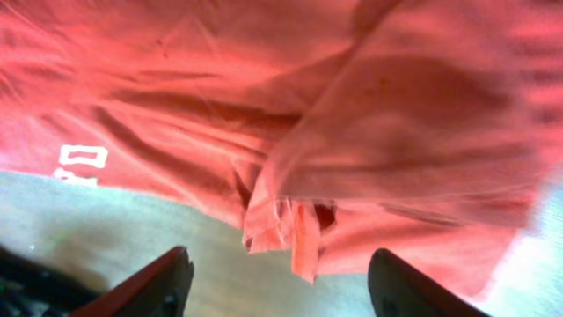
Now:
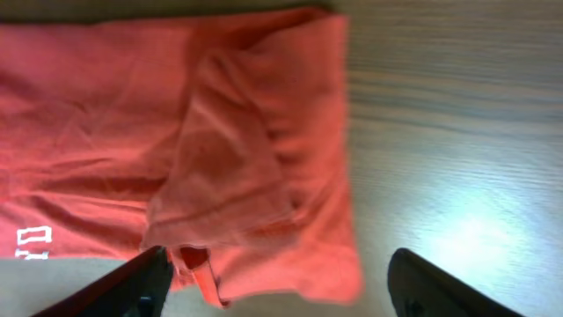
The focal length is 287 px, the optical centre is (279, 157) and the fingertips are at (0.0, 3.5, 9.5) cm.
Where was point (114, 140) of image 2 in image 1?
[249, 49]
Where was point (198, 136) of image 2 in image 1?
[388, 63]
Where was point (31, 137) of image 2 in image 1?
[127, 26]
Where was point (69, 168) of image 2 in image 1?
[162, 79]
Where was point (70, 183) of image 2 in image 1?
[160, 98]
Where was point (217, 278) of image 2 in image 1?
[322, 247]
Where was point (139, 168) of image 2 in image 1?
[257, 96]
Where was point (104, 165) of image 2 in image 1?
[211, 83]
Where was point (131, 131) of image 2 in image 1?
[278, 42]
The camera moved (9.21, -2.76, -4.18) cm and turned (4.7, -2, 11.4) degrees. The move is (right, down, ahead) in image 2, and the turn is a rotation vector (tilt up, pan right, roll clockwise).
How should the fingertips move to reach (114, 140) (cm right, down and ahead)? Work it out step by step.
In image 1: (249, 49)
Lens distortion: small
Corrected for the turn = (249, 49) rotated by (-4.7, 2, -11.4) degrees = (242, 82)
Parallax in x = 242 - 114 = 128 px
Pixels from centre = 242 - 279 = -37 px
Depth = (focal length × move right - pixels from centre × move ahead) / parallax = (287 × 9.21 - (-37) × (-4.18)) / 128 = (2643.27 - 154.66) / 128 = 2488.61 / 128 = 19.4 cm
Right of the camera = (x - centre x) × depth / focal length = (114 - 279) × 19.4 / 287 = -11.2 cm
Down from the camera = (y - centre y) × depth / focal length = (140 - 157) × 19.4 / 287 = -1.1 cm
Offset = (right, down, depth) - fingertips = (-11.2, -1.1, 19.4) - (0.0, 3.5, 9.5) = (-11.2, -4.6, 9.9) cm
Between the fingers? no
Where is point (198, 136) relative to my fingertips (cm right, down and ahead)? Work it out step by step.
In image 1: (388, 63)
Lens distortion: small
Corrected for the turn = (388, 63) rotated by (-4.7, 2, -11.4) degrees = (378, 67)
Parallax in x = 378 - 198 = 180 px
Pixels from centre = 378 - 279 = 99 px
Depth = (focal length × move right - pixels from centre × move ahead) / parallax = (287 × 9.21 - 99 × (-4.18)) / 180 = (2643.27 - (-413.82)) / 180 = 3057.09 / 180 = 17.0 cm
Right of the camera = (x - centre x) × depth / focal length = (198 - 279) × 17.0 / 287 = -4.8 cm
Down from the camera = (y - centre y) × depth / focal length = (136 - 157) × 17.0 / 287 = -1.2 cm
Offset = (right, down, depth) - fingertips = (-4.8, -1.2, 17.0) - (0.0, 3.5, 9.5) = (-4.8, -4.7, 7.5) cm
Between the fingers? no
